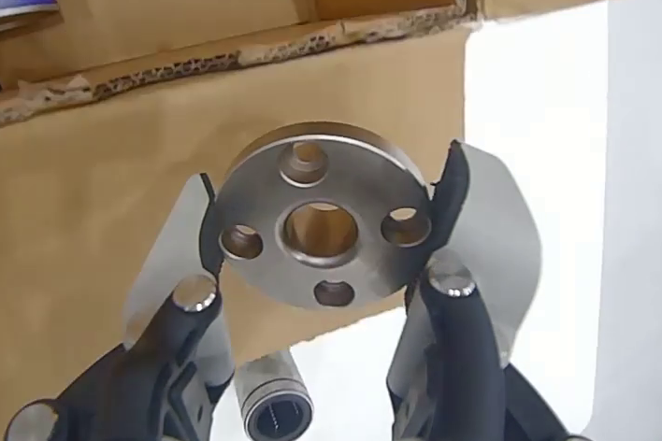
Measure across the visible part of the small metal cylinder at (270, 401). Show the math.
True span ≈ 4.8 cm
Edge pixels: (241, 411), (305, 389)
Apparent span = √((305 − 241)² + (411 − 389)²) = 68 px
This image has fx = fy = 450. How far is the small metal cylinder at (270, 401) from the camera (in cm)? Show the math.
Distance from the camera = focal length × true span ÷ apparent span = 450 × 4.8 ÷ 68 = 31.8 cm
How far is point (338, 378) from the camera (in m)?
0.410
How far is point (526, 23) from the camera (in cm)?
35.6
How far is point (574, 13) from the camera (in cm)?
36.5
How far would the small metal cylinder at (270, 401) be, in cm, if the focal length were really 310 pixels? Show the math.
Distance from the camera = focal length × true span ÷ apparent span = 310 × 4.8 ÷ 68 = 21.9 cm
